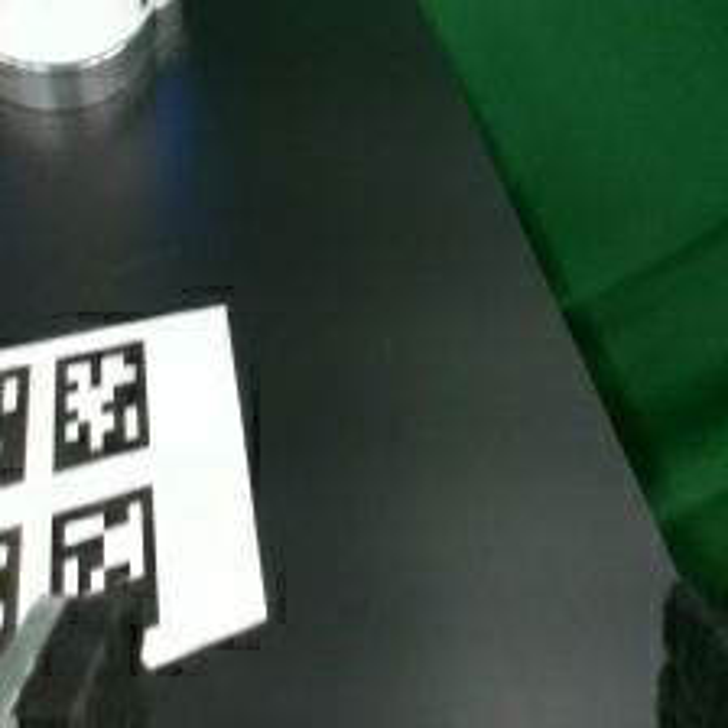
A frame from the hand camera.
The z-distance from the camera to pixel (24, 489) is 10 inches.
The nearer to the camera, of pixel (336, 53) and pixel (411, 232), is pixel (411, 232).
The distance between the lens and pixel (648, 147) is 24 inches.
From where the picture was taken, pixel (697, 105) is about 23 inches away.
